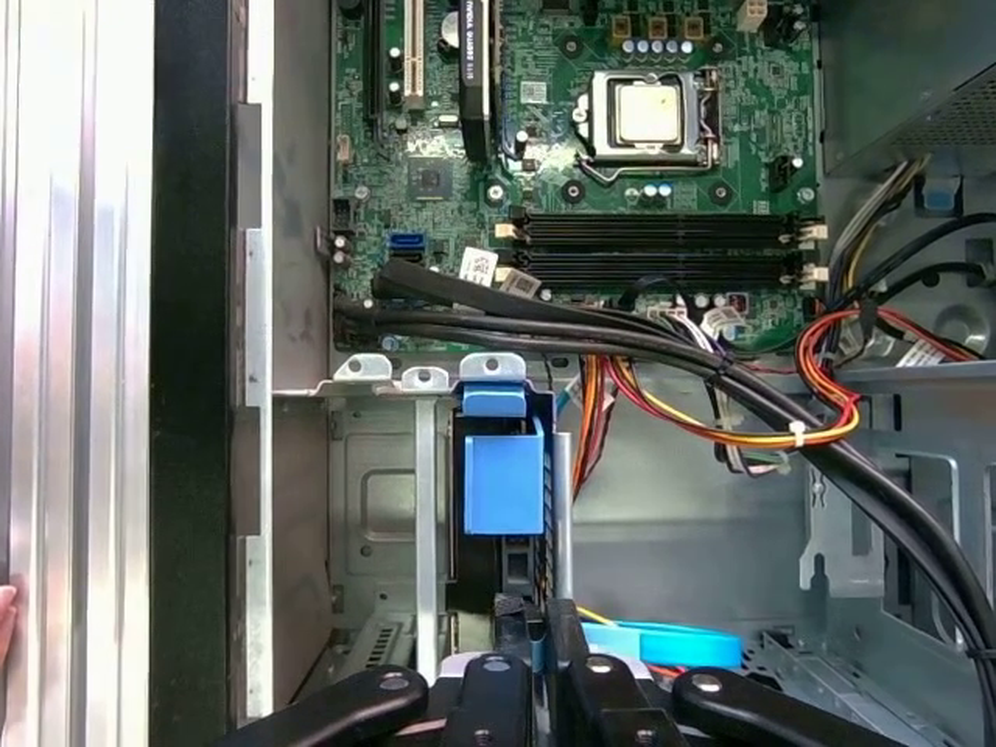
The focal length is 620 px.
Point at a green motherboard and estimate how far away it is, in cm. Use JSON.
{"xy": [406, 178], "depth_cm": 30.5}
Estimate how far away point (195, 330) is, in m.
0.145
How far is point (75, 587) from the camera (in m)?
0.314
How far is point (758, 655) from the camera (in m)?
0.298
